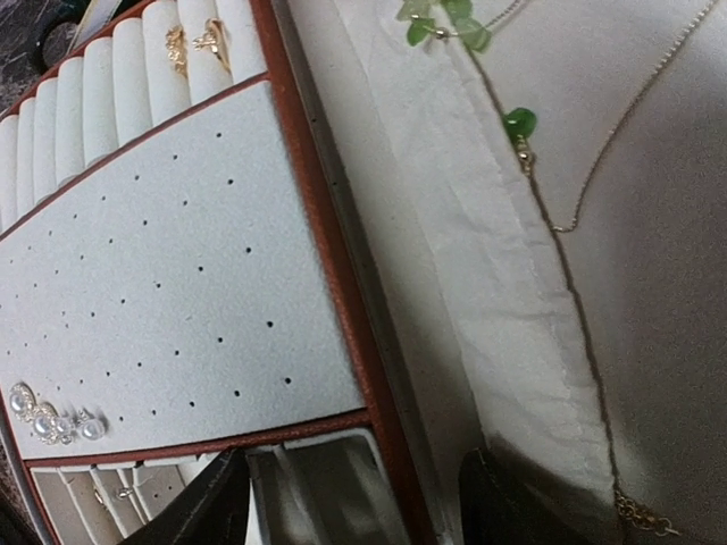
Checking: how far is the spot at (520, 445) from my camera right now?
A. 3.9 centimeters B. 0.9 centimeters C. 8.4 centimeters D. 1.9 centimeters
C
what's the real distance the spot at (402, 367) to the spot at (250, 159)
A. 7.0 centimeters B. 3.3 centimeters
A
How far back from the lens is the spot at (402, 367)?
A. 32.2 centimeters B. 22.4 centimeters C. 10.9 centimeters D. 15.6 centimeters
C
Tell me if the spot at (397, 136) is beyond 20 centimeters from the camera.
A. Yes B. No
B
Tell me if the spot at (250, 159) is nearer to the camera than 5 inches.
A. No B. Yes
B
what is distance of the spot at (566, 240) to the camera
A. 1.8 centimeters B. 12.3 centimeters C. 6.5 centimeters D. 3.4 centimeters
C
